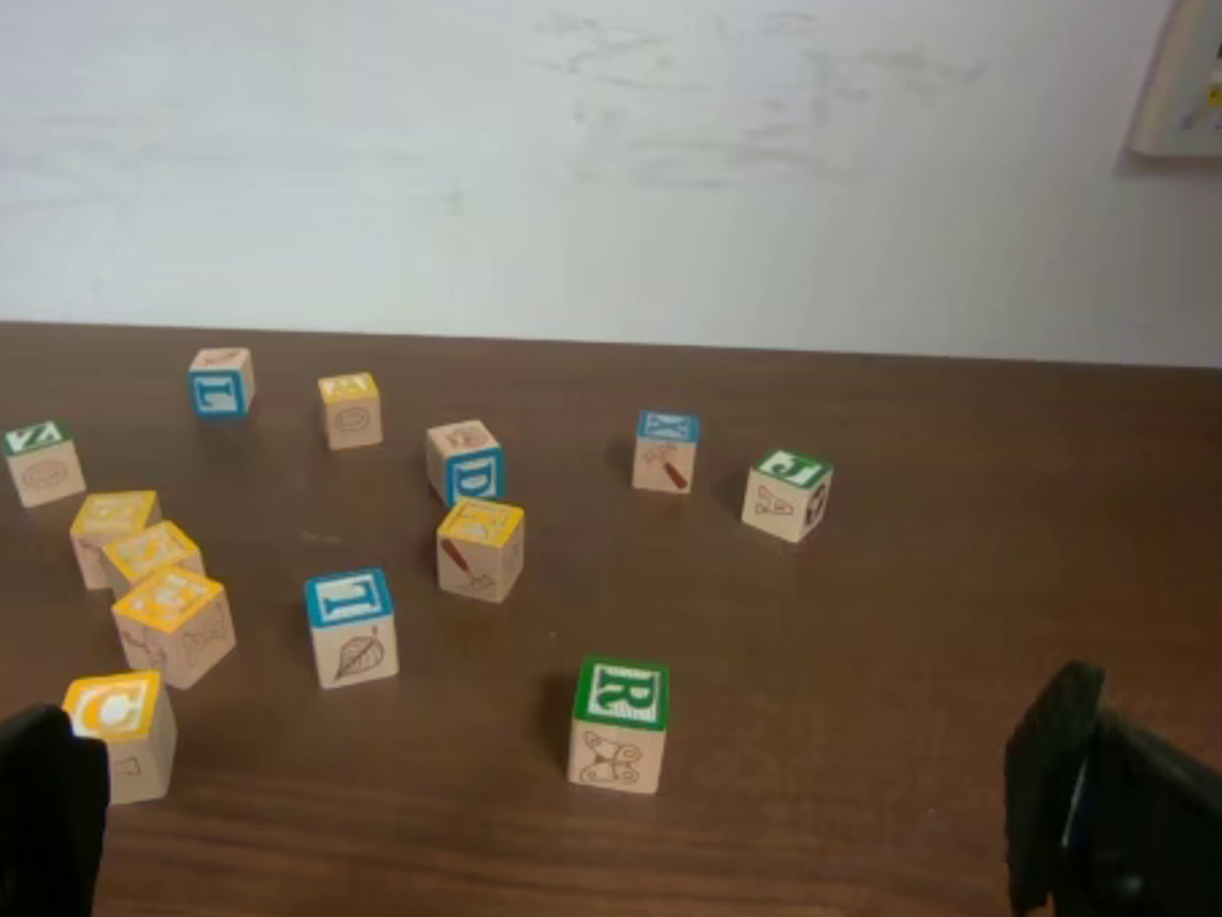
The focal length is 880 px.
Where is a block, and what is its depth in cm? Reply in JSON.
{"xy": [621, 686], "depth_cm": 29.5}
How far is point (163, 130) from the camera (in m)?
0.582
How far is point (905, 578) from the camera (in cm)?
40.1
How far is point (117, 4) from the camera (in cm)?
54.4
